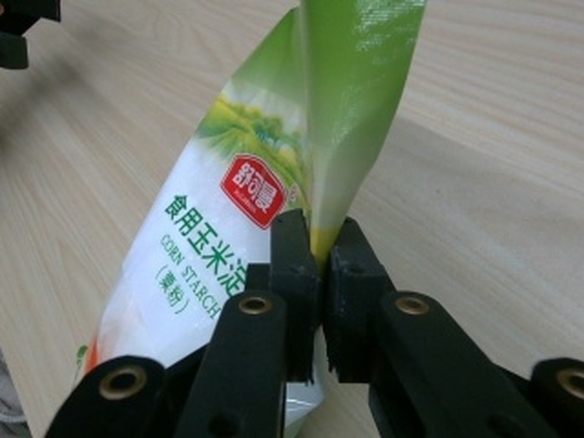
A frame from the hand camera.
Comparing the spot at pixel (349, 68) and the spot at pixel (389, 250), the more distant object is the spot at pixel (389, 250).
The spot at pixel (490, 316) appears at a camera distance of 168 millimetres.
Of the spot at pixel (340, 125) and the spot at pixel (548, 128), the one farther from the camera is the spot at pixel (548, 128).
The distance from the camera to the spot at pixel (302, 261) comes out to 82 millimetres.
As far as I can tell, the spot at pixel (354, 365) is 79 millimetres from the camera.
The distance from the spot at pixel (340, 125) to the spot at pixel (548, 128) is 156 millimetres.
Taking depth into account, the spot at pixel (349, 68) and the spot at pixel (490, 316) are 128 millimetres apart.
